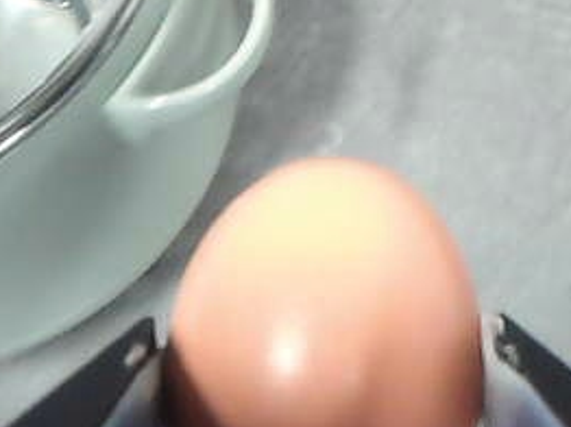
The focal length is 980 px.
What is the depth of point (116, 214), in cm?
32.8
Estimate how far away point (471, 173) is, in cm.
41.1
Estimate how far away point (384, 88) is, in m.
0.434
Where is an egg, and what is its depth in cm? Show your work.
Pixel: (323, 347)
Edge pixels: (166, 382), (480, 382)
Size in pixels = 480 − 166 = 314 px
Real size ≈ 3.8 cm
Depth = focal length × real size / size in pixels = 980 × 3.8 / 314 = 11.9 cm
